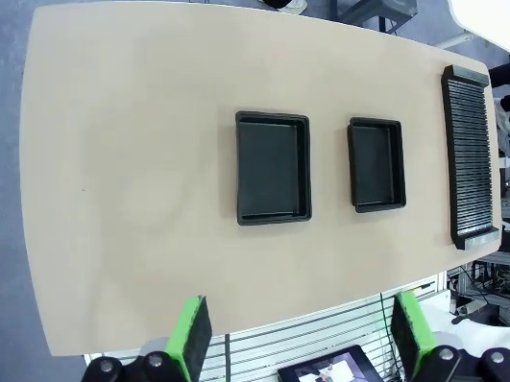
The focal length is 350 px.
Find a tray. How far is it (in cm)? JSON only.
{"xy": [274, 193], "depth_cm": 61.9}
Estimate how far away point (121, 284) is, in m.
0.496
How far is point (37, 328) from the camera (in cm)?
106.1
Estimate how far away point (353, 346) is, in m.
0.879
